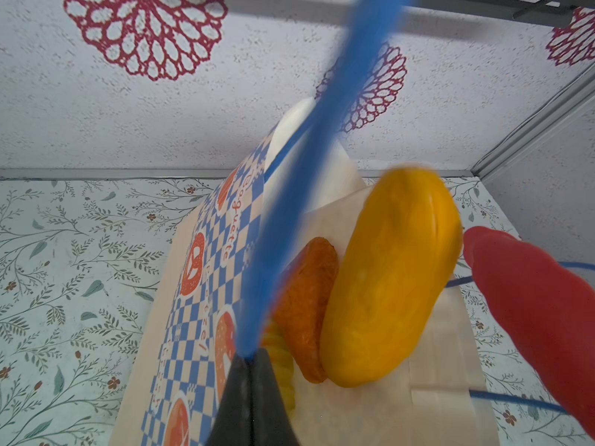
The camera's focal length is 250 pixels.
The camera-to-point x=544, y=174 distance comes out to 69cm.
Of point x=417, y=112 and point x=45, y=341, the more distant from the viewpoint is point x=417, y=112.
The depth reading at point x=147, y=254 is 39cm.
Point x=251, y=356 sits 8cm from the camera.
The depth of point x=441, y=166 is 77cm.
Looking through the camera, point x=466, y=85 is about 56cm away.
